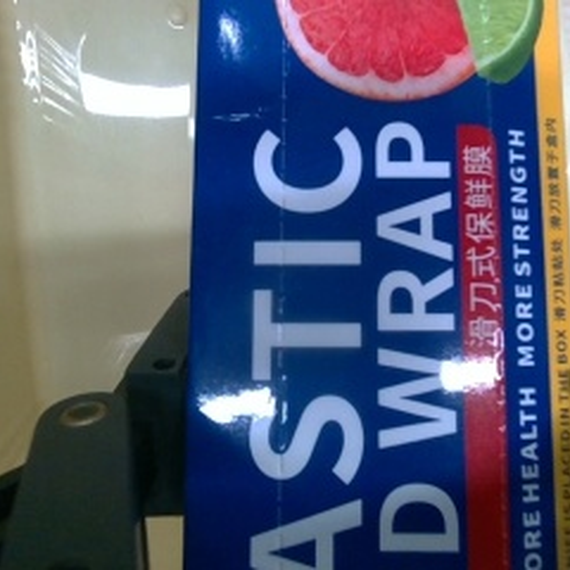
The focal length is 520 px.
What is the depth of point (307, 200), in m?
0.072
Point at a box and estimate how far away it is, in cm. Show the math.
Pixel: (385, 438)
Endpoints: (193, 285), (568, 285)
Span in the image = 568 - 193 = 375 px
True span ~ 5.3 cm
Distance = focal length * true span / span in the image = 520 * 5.3 / 375 = 7.3 cm
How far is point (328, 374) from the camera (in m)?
0.071
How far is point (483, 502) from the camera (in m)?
0.069
